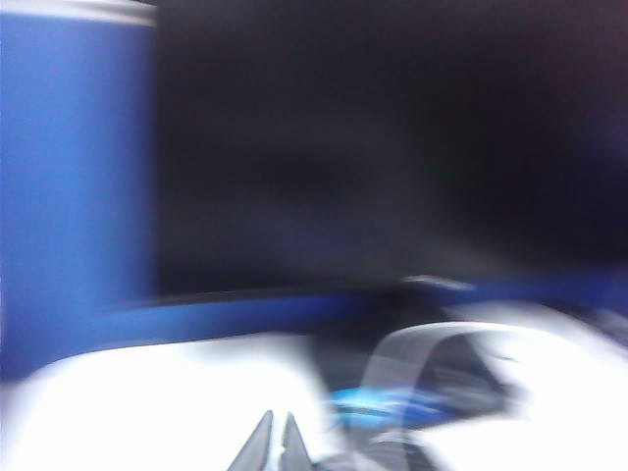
the point at <56, 310> depth value: 0.50 metres
3D distance between the point at <209, 28> and the point at <56, 310>: 0.36 metres
estimated 3D distance, the point at <424, 104> to the point at <552, 223>: 0.21 metres
lens-to-point at <209, 28> distance: 0.32 metres
camera-to-point at <408, 301> distance: 0.53 metres
the point at <157, 270>/the point at <139, 15> closer to camera: The point at <139, 15>
